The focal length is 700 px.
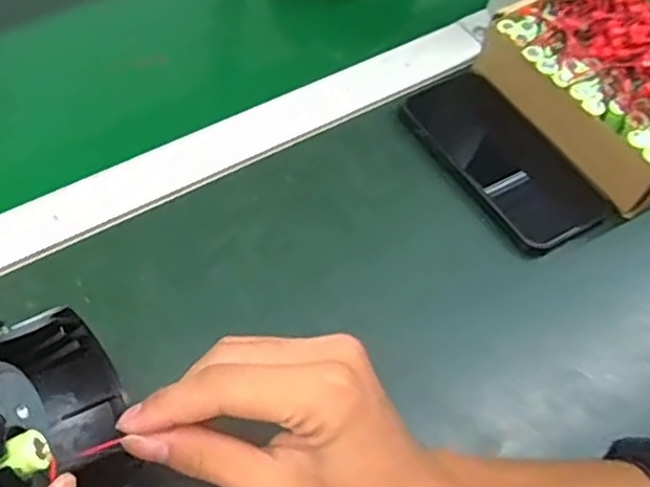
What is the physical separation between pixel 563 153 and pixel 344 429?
12.93 inches

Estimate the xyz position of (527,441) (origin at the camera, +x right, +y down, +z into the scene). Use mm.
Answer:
(108, 110, 415)

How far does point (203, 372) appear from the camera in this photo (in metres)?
0.28

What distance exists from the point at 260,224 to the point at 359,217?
2.67 inches

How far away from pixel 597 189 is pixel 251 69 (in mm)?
628

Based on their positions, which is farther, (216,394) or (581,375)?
(581,375)

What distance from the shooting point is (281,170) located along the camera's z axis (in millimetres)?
485

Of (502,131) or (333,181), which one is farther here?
(502,131)

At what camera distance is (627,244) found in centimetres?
49.9

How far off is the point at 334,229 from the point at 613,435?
19.8 centimetres

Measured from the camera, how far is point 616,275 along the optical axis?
1.603ft

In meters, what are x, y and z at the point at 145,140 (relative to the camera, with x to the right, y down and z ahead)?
(-0.267, -0.152, 0.999)

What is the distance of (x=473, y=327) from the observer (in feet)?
1.48

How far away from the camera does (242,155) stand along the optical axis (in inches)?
19.09

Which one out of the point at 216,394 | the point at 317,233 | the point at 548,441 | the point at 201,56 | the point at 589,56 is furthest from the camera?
the point at 201,56

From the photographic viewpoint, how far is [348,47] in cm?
68.2

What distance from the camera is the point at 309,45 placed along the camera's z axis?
0.70 metres

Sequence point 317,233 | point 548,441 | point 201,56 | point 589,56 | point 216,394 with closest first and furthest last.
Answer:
1. point 216,394
2. point 548,441
3. point 317,233
4. point 589,56
5. point 201,56

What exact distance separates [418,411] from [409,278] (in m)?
0.09

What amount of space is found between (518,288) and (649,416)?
0.325ft

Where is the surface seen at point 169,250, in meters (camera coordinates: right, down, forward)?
(-0.101, 0.005, 0.437)

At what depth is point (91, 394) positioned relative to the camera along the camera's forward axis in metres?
0.34

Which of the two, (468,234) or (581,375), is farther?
(468,234)
